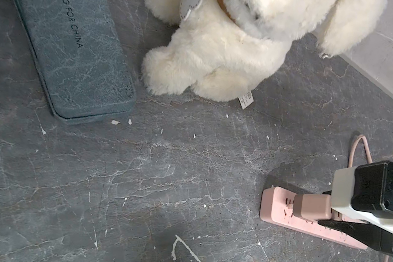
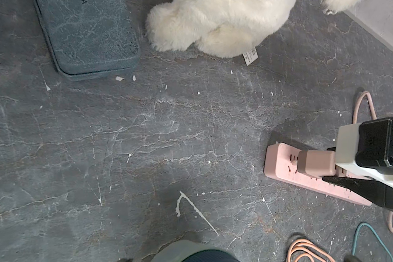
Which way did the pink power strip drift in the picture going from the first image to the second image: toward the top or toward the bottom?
toward the top
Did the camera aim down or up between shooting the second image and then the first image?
up
